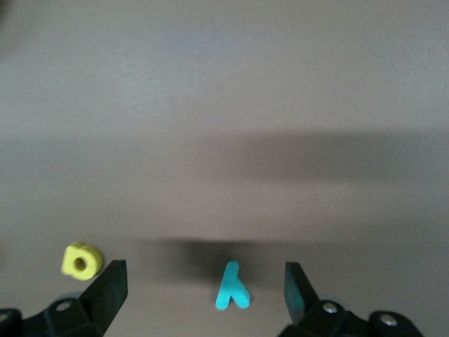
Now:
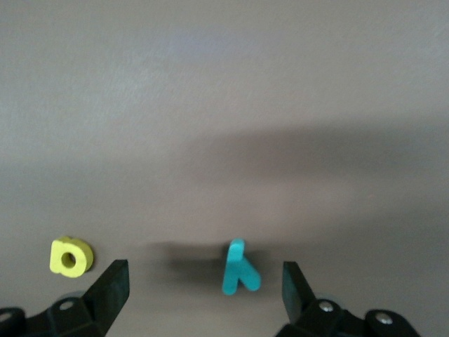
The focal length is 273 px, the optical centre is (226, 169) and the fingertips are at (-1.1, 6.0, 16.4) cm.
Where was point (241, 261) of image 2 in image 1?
[235, 280]
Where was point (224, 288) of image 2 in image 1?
[217, 303]
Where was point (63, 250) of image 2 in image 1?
[76, 256]
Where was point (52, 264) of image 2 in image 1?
[65, 267]
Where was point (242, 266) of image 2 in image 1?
[235, 285]
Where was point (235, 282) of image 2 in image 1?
[227, 299]
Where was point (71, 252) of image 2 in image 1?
[83, 257]
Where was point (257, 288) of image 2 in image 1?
[246, 307]
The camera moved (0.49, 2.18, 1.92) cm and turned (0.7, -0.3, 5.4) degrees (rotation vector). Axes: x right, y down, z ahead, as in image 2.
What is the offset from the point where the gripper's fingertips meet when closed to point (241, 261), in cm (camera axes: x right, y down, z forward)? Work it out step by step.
Match in image 1: (235, 280)
Lens distortion: small
With the camera's turn undone = (235, 280) rotated by (-0.7, 0.3, -5.4) degrees = (247, 283)
Disparity in y = 283 - 261 = 22 px
Pixels from centre = 283 - 169 = 114 px
Depth = (focal length · move down - pixels from centre · move ahead) / disparity = (273 · 2.18 - 114 · 1.92) / 22 = (595.14 - 218.88) / 22 = 376.26 / 22 = 17.1 cm
Right of the camera = (x - centre x) · depth / focal length = (241 - 226) · 17.1 / 273 = 0.9 cm
Down from the camera = (y - centre y) · depth / focal length = (261 - 169) · 17.1 / 273 = 5.8 cm
From the fingertips = (right, down, depth) - fingertips = (0.9, 5.8, 17.1) - (-1.1, 6.0, 16.4) = (2.0, -0.2, 0.7) cm
Between the fingers? maybe
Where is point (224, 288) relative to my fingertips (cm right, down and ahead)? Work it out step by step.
Match in image 1: (217, 303)
Lens distortion: small
With the camera's turn undone = (217, 303) rotated by (-0.7, 0.3, -5.4) degrees = (231, 307)
Disparity in y = 307 - 288 = 19 px
Pixels from centre = 307 - 169 = 138 px
Depth = (focal length · move down - pixels from centre · move ahead) / disparity = (273 · 2.18 - 138 · 1.92) / 19 = (595.14 - 264.96) / 19 = 330.18 / 19 = 17.4 cm
Right of the camera = (x - centre x) · depth / focal length = (224 - 226) · 17.4 / 273 = -0.1 cm
Down from the camera = (y - centre y) · depth / focal length = (288 - 169) · 17.4 / 273 = 7.6 cm
From the fingertips = (right, down, depth) - fingertips = (-0.1, 7.6, 17.4) - (-1.1, 6.0, 16.4) = (1.0, 1.6, 1.0) cm
Between the fingers? no
